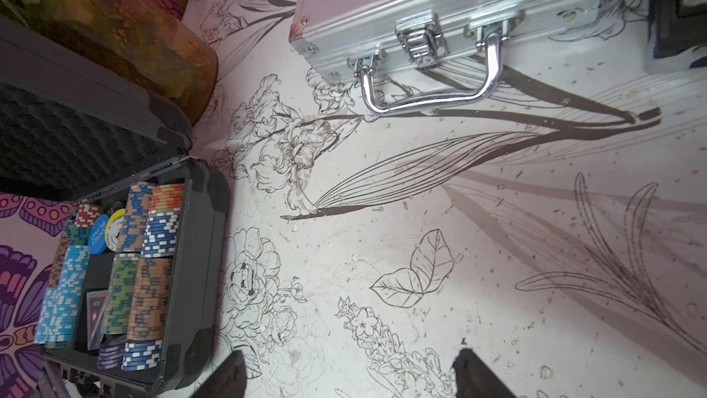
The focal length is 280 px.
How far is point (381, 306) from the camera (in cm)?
20.9
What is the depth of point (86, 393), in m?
0.351
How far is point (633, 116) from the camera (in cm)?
15.7
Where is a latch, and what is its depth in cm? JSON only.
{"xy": [418, 31], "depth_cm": 19.6}
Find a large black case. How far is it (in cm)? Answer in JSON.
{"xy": [64, 132], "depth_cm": 29.2}
